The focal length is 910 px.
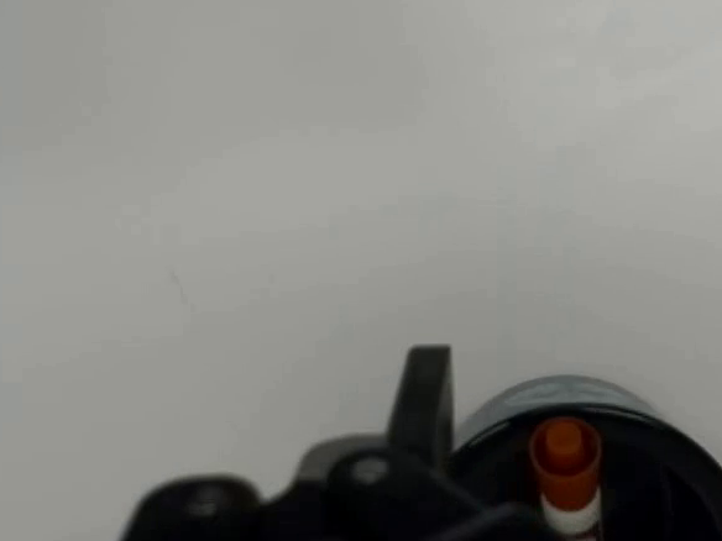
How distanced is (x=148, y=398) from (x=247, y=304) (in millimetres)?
52

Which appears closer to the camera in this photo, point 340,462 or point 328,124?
point 340,462

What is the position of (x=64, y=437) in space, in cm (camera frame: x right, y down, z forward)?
(-11.1, 6.4, 37.2)

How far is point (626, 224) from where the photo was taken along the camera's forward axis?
33.2cm

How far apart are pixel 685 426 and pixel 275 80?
20.4 cm

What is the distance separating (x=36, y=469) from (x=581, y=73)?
0.844 ft

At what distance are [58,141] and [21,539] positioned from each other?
153mm

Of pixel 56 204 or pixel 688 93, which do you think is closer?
pixel 688 93

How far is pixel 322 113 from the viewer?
0.351 metres

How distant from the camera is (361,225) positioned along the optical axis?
350 millimetres

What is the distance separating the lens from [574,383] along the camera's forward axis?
1.000 feet

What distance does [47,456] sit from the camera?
1.225 feet

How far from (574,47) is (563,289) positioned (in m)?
0.091

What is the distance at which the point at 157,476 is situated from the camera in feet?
1.202

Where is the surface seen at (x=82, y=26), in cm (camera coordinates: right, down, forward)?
(-10.2, -9.2, 36.5)

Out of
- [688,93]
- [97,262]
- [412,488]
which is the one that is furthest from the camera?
[97,262]

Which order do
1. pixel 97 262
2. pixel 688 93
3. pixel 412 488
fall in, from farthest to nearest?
1. pixel 97 262
2. pixel 688 93
3. pixel 412 488

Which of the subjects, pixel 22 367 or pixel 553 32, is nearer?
pixel 553 32

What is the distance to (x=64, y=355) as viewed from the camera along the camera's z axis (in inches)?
14.60

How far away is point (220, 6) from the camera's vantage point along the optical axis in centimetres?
35.6

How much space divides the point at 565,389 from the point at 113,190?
0.189 metres

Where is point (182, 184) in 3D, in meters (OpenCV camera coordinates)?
(-0.066, -0.032, 0.361)

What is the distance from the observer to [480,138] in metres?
0.341
